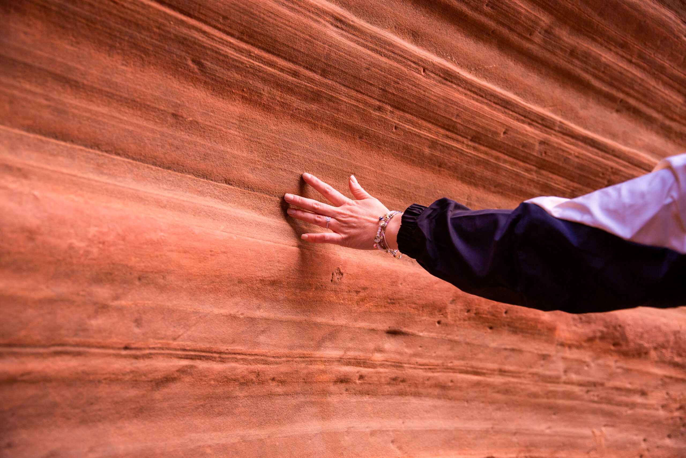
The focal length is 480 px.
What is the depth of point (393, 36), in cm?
86.4
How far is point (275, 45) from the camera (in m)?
0.776
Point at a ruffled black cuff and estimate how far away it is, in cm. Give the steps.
Position in the image: (409, 229)
Edge pixels: (404, 254), (414, 203)
Apparent size = √((414 - 404)² + (254 - 203)²) = 52 px
True size ≈ 8.1 cm
Depth = focal length × true size / apparent size = 480 × 8.1 / 52 = 74.8 cm
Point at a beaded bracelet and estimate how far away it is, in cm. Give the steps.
Position in the image: (382, 234)
Edge pixels: (386, 213), (386, 252)
Apparent size = 252 - 213 = 39 px
True size ≈ 6.3 cm
Depth = focal length × true size / apparent size = 480 × 6.3 / 39 = 77.5 cm
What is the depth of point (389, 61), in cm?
86.1
